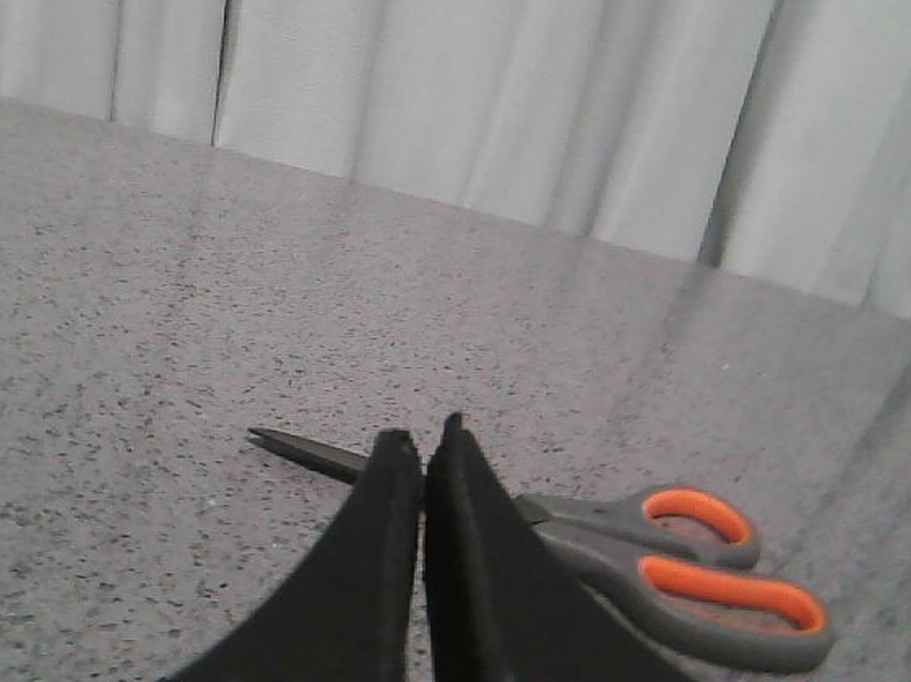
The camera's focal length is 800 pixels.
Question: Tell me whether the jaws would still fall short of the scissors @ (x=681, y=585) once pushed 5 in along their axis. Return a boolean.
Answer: false

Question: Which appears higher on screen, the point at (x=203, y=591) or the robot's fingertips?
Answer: In the 2D image, the robot's fingertips appear higher than the point at (x=203, y=591).

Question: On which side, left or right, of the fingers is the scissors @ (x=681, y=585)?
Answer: The scissors @ (x=681, y=585) lies to the gripper's right.

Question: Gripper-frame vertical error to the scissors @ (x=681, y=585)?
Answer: You'd move 4.6 in down.

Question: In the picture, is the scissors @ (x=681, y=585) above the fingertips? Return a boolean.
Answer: False.

